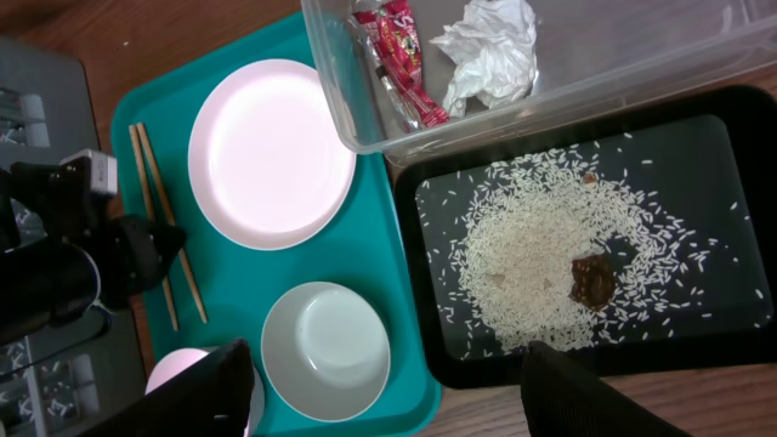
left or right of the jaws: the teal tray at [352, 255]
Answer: left
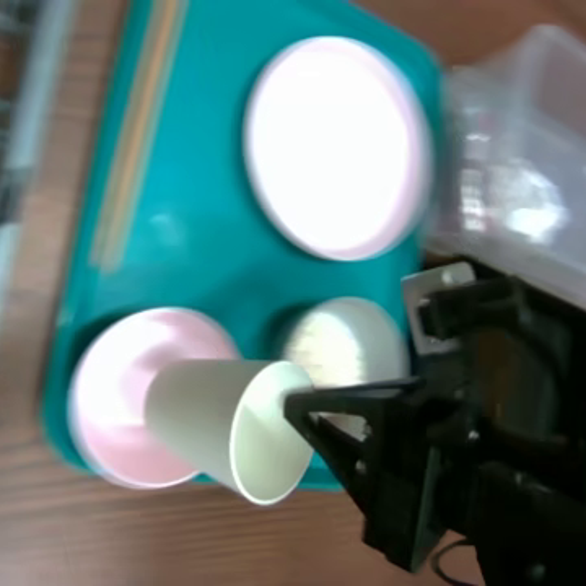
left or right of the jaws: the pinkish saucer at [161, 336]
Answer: left
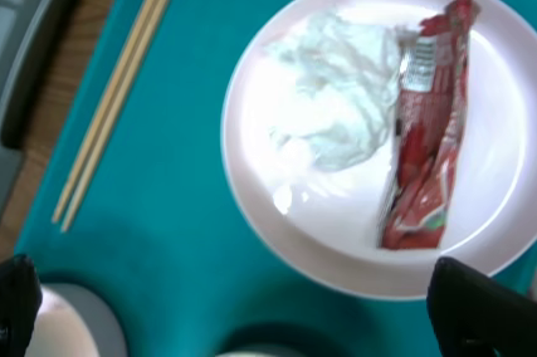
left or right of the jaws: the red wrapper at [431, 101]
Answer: right
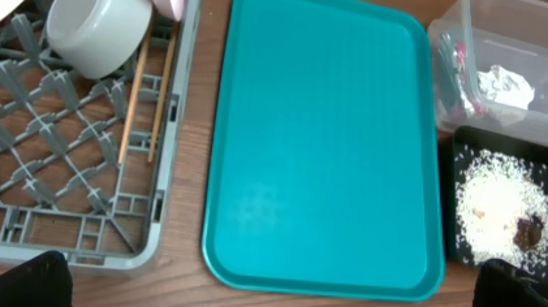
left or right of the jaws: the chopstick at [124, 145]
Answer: left
